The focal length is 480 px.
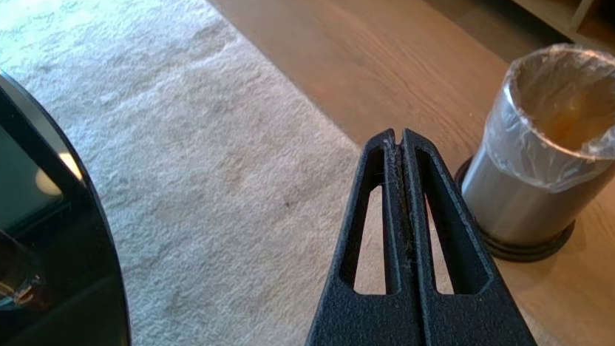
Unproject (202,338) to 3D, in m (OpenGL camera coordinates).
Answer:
(-0.163, -0.259, -0.778)

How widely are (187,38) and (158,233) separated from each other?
0.497 meters

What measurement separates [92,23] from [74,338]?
1.011 m

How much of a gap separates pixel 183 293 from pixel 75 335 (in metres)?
0.471

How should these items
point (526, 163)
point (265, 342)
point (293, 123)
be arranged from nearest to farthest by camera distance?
point (526, 163)
point (265, 342)
point (293, 123)

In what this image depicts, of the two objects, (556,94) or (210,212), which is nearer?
(556,94)

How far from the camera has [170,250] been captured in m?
0.859

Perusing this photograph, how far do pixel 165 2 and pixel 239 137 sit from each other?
1.521ft

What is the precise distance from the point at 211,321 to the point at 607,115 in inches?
26.78

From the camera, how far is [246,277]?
2.716 ft

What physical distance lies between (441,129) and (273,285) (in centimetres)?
46.7

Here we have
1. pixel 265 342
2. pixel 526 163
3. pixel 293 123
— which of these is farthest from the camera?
pixel 293 123

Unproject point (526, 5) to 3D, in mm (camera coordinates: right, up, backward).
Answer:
(473, 362, -1004)

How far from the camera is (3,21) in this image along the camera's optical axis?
47.27 inches

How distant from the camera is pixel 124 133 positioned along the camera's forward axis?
1.005 meters

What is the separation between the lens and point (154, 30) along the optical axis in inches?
45.81

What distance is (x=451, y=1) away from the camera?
1.207 metres

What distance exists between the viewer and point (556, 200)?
0.660 meters

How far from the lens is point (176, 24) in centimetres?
117.4

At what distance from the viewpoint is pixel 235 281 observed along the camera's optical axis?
82.5 centimetres

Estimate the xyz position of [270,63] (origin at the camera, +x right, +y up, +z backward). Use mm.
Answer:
(-81, 244, -1097)

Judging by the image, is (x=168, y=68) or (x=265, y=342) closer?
(x=265, y=342)

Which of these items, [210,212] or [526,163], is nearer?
[526,163]
